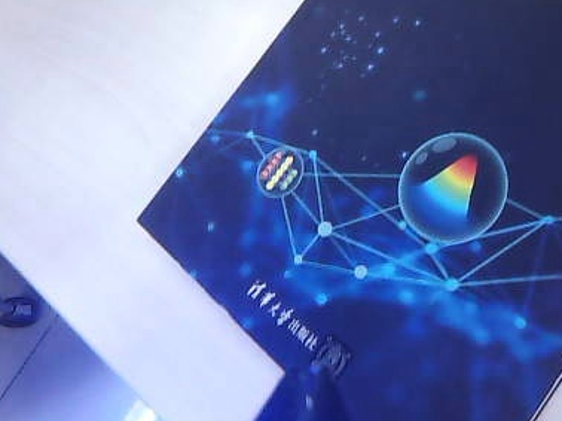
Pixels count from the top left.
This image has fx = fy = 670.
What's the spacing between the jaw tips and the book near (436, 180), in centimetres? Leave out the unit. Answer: 19.5
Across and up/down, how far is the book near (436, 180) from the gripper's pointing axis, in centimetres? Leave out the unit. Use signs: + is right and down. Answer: [3.1, 9.3]
